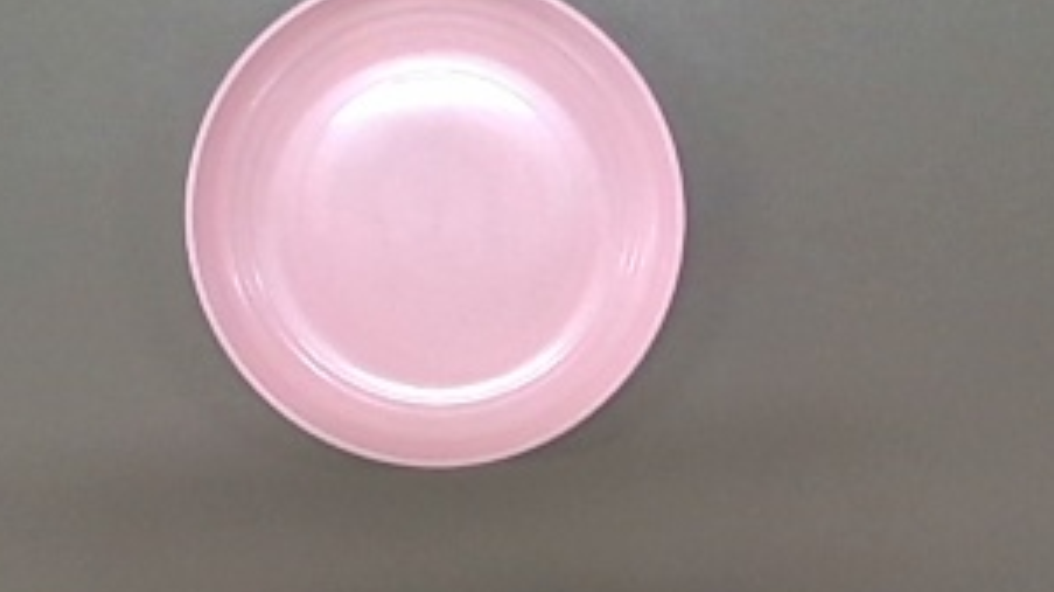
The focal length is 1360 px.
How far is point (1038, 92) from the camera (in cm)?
55.3
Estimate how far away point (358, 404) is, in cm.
56.2
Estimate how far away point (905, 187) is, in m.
0.561
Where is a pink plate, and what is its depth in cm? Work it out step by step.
Position in the image: (435, 183)
Edge pixels: (187, 217), (681, 217)
Span in the image = 681 - 187 = 494 px
True span ≈ 19.6 cm
Distance = focal length · true span / span in the image = 1360 · 19.6 / 494 = 54.0 cm
